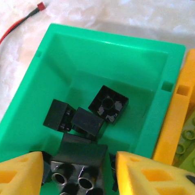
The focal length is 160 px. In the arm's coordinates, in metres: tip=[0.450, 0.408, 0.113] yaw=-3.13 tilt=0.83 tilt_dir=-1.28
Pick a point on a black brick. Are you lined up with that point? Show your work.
Black brick: at (80, 164)
Going straight down, the gripper lands at: (80, 159)
Offset right in the image ≈ 0.001 m
Offset up in the image ≈ -0.003 m
Image right, in the arm's axes = (cos(yaw), sin(yaw)) = (cos(-3.13), sin(-3.13)) = (-1.000, -0.012)
Image up, in the arm's axes = (-sin(yaw), cos(yaw)) = (0.012, -1.000)
Move = offset right · image right + offset up · image up = 0.001 · (-1.000, -0.012) + (-0.003) · (0.012, -1.000) = (-0.001, 0.003) m
Target = tip + move = (0.450, 0.408) + (-0.001, 0.003) = (0.449, 0.411) m
Length of the move = √((-0.001)² + 0.003²) = 0.003 m
Lined up (within 0.02 m)? 0.003 < 0.02, so yes
